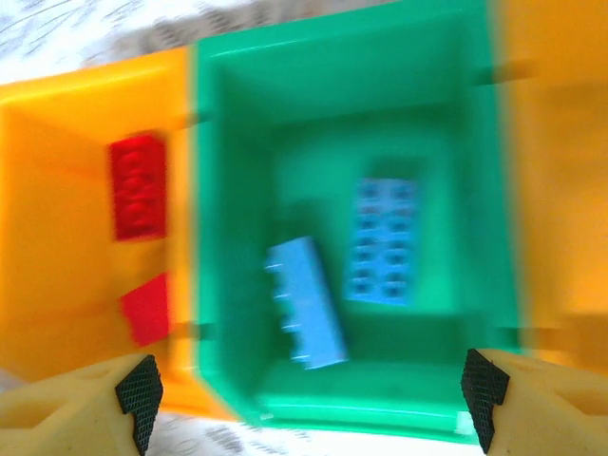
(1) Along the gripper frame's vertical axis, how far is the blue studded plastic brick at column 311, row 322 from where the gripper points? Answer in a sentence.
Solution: In gripper coordinates, the vertical correction needed to align with the blue studded plastic brick at column 311, row 322 is 4.7 centimetres down.
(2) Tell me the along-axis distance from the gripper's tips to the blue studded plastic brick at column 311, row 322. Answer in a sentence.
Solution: Counting only the direction the gripper points, the blue studded plastic brick at column 311, row 322 is ahead of the jaw tips by 7.5 centimetres.
